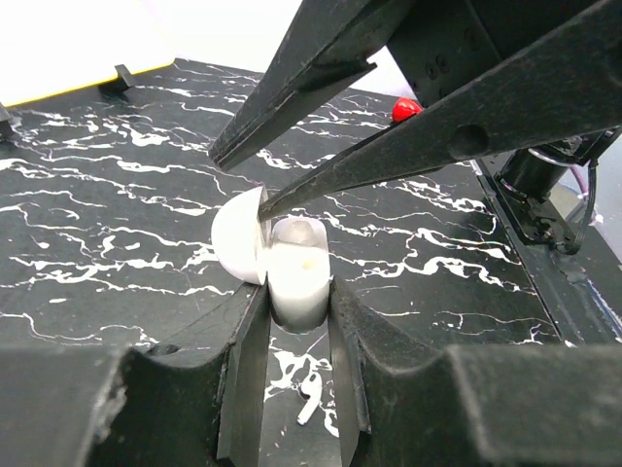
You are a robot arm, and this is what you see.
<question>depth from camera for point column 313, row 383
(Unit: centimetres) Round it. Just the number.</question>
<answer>26</answer>
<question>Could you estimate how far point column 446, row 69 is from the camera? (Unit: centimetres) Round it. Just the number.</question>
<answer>11</answer>
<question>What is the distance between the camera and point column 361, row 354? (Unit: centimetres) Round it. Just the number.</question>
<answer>7</answer>
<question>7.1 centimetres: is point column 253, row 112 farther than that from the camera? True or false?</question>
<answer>true</answer>
